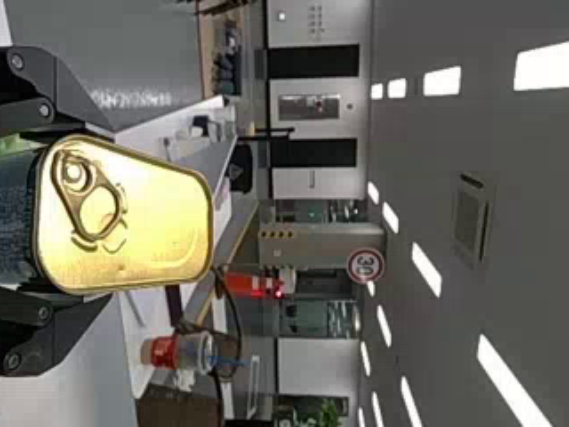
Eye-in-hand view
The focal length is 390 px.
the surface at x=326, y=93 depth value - 8.5 m
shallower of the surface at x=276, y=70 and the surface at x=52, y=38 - the surface at x=52, y=38
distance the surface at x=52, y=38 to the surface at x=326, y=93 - 7.2 m
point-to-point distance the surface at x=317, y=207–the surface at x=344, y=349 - 3.6 m
